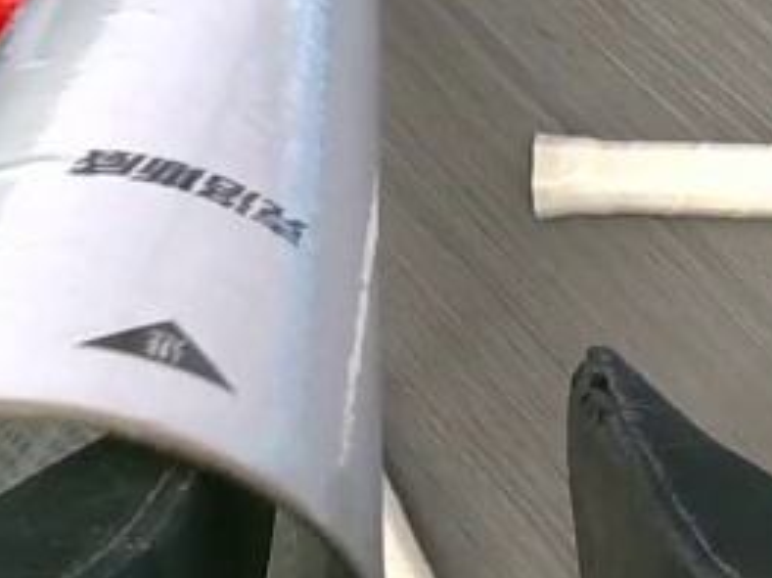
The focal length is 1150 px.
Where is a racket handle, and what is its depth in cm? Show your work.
Position in the image: (585, 174)
Endpoints: (765, 219), (766, 145)
Apparent span = sqrt((766 - 765)^2 + (219 - 145)^2) = 74 px
Real span ≈ 2.6 cm
Depth = focal length * real span / apparent span = 1150 * 2.6 / 74 = 40.4 cm
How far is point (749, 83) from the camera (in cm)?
43.6
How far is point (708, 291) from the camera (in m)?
0.413
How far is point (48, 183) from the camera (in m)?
0.123
